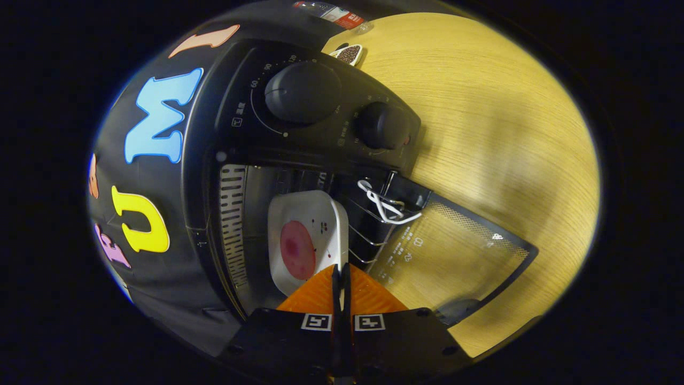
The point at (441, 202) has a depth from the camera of 0.133 m.
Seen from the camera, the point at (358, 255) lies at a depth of 0.160 m.
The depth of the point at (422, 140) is 0.153 m.
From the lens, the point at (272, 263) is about 0.201 m away.
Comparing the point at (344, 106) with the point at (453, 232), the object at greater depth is the point at (453, 232).
